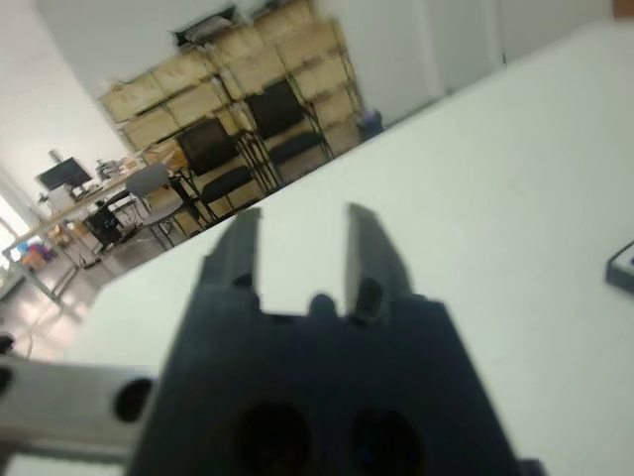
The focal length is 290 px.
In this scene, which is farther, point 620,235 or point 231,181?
point 231,181

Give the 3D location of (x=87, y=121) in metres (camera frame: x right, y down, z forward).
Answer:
(-2.137, -1.191, 2.930)

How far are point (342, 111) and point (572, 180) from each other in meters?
2.439

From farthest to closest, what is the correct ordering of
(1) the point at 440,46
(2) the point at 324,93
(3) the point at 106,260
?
(3) the point at 106,260 > (2) the point at 324,93 > (1) the point at 440,46

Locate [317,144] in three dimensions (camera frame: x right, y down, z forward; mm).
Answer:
(143, -756, 2318)

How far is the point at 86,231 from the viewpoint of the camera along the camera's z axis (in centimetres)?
341.1

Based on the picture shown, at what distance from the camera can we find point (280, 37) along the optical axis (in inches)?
87.38

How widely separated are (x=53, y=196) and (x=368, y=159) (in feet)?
11.280

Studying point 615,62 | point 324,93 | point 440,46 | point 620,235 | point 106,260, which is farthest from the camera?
point 106,260

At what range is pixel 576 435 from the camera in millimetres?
154

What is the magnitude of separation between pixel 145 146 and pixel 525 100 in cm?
266.0

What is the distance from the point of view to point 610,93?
0.400 metres

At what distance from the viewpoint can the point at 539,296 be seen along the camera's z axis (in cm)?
22.4

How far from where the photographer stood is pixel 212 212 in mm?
2394

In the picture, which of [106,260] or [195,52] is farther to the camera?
[106,260]

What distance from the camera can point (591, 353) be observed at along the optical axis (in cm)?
17.9

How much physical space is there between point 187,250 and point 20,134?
3.614 metres

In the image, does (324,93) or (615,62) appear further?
(324,93)

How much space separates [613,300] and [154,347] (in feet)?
1.572

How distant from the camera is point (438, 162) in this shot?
1.496 ft

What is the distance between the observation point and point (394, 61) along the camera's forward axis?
7.255ft

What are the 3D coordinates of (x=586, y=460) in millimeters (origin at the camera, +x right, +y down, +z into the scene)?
(151, 116, 143)

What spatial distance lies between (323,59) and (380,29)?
1.506 feet
